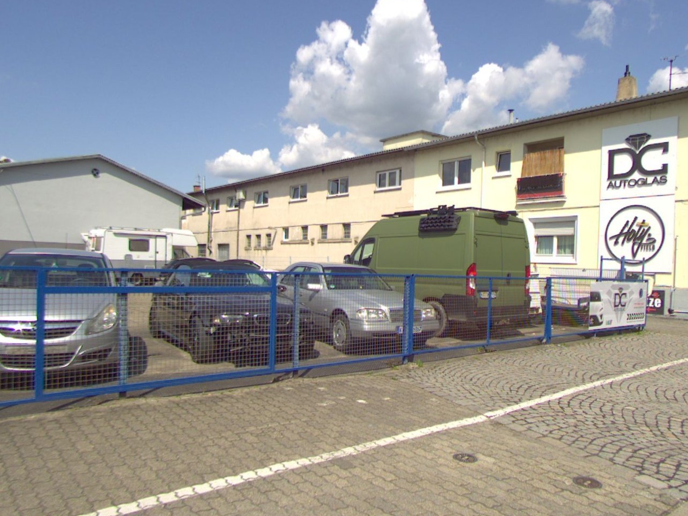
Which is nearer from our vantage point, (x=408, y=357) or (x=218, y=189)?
(x=408, y=357)

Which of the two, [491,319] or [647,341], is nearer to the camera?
[491,319]

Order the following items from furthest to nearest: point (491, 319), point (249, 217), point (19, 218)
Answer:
1. point (249, 217)
2. point (19, 218)
3. point (491, 319)

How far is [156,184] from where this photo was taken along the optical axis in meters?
34.2

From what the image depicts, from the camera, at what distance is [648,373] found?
747 cm

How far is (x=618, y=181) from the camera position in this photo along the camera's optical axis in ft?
62.2

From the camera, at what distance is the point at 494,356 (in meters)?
8.47

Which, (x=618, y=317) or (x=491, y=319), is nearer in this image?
(x=491, y=319)

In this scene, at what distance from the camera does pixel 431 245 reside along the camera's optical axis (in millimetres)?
10896

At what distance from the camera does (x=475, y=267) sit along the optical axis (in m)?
10.1

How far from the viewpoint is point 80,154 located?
31.0 meters

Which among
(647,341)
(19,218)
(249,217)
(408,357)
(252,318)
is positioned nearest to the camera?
(252,318)

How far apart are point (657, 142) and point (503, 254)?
11.0 meters

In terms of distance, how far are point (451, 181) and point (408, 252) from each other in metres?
15.1

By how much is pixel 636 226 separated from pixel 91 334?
1824cm

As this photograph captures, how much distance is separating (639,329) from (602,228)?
7139mm

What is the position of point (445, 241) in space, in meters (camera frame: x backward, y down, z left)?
(-10.62, -0.30, -2.04)

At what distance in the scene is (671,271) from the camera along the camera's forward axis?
17.6m

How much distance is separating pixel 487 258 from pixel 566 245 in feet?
40.3

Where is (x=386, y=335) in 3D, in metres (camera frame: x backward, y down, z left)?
(-7.31, 1.03, -0.59)

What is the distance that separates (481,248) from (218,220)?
3553cm

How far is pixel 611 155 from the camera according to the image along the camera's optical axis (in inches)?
756

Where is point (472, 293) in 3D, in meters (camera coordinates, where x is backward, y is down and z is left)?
(-10.00, 0.65, -2.44)
